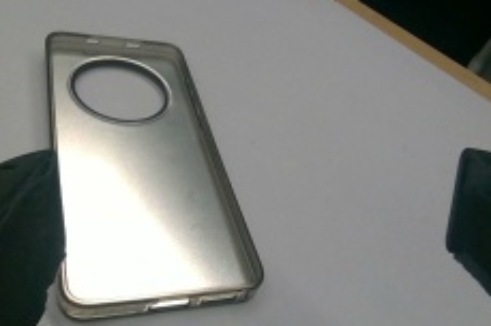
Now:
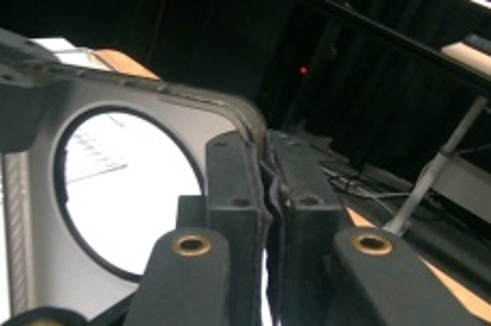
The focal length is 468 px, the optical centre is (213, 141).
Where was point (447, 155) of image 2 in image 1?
out of view
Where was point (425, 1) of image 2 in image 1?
out of view
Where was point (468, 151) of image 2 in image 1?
out of view
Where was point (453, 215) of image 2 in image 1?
out of view
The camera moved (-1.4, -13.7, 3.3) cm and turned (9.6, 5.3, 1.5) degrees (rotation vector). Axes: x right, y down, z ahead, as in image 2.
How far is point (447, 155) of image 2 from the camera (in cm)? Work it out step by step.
Match in image 1: out of view, so can't triangulate
Estimated depth ≈ 156.0 cm
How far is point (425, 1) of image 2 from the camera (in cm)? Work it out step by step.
Match in image 1: out of view, so can't triangulate
Estimated depth ≈ 188.5 cm
